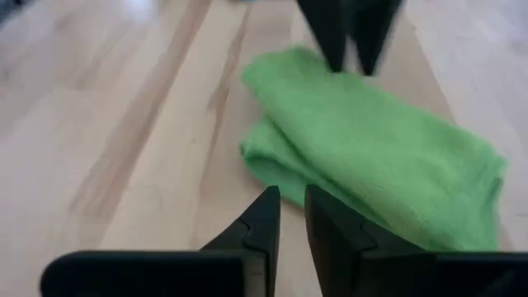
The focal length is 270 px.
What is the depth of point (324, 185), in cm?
16.2
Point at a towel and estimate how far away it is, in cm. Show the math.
Pixel: (340, 139)
Edges: (262, 106), (496, 226)
Span in the image = √((496 - 262)² + (226 - 106)²) = 263 px
Real span ≈ 15.6 cm
Depth = focal length · real span / span in the image = 270 · 15.6 / 263 = 16.0 cm
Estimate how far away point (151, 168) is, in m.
0.173
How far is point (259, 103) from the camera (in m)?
0.216
